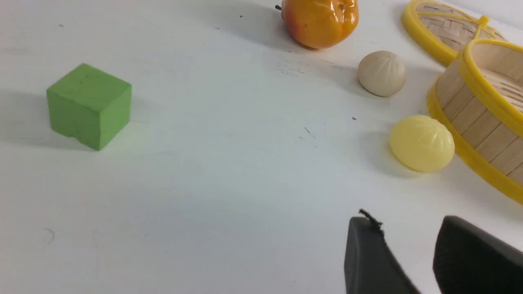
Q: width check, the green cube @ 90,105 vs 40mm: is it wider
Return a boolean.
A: True
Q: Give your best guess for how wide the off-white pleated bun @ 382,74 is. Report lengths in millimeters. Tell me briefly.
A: In reality, the off-white pleated bun @ 382,74 is 50mm wide.
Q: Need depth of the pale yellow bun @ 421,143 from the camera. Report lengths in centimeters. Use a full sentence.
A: The range from the camera to the pale yellow bun @ 421,143 is 30.9cm.
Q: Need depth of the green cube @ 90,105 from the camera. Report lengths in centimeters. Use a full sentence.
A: The distance from the camera to the green cube @ 90,105 is 21.7cm.
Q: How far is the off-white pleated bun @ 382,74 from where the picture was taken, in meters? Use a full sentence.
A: From the lens, the off-white pleated bun @ 382,74 is about 0.378m away.
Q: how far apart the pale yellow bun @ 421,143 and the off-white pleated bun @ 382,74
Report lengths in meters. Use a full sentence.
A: The real-world distance between the pale yellow bun @ 421,143 and the off-white pleated bun @ 382,74 is approximately 0.100m.
